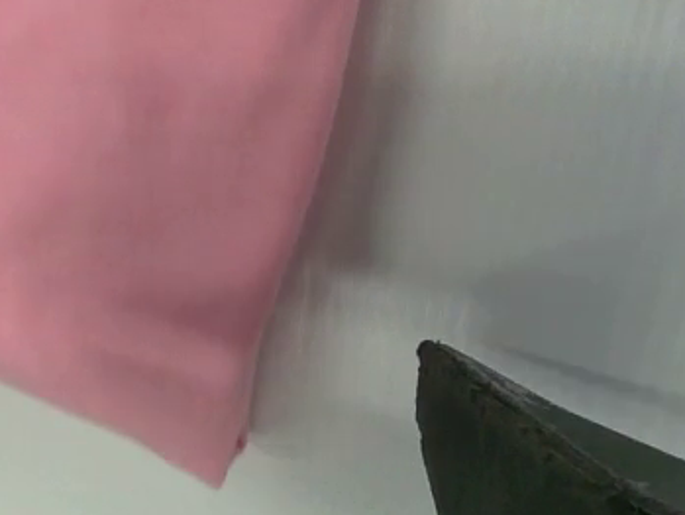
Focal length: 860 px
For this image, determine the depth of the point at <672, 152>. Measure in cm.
15 centimeters
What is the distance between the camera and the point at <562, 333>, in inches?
6 inches
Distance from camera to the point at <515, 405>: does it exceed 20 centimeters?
no
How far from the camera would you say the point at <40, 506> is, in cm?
22 centimeters
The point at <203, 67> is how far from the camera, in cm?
16 centimeters
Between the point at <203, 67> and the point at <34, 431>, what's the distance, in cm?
11 centimeters
